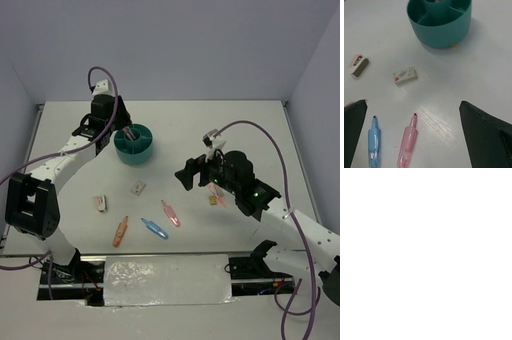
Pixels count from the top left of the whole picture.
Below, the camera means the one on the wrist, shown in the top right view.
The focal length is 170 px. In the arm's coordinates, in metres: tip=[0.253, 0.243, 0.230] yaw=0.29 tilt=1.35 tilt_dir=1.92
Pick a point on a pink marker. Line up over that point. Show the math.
Pink marker: at (407, 143)
Going straight down, the gripper lands at: (443, 138)
Offset right in the image ≈ -0.073 m
Offset up in the image ≈ -0.008 m
Image right, in the arm's axes = (cos(yaw), sin(yaw)) = (cos(0.29), sin(0.29)) = (0.958, 0.286)
Image up, in the arm's axes = (-sin(yaw), cos(yaw)) = (-0.286, 0.958)
Move = offset right × image right + offset up × image up = -0.073 × (0.958, 0.286) + (-0.008) × (-0.286, 0.958) = (-0.068, -0.029) m
Target = tip + move = (0.253, 0.243) + (-0.068, -0.029) = (0.185, 0.214) m
Distance to move = √((-0.068)² + (-0.029)²) = 0.074 m
Lined up before moving (within 0.02 m)? 0.074 ≥ 0.02, so no
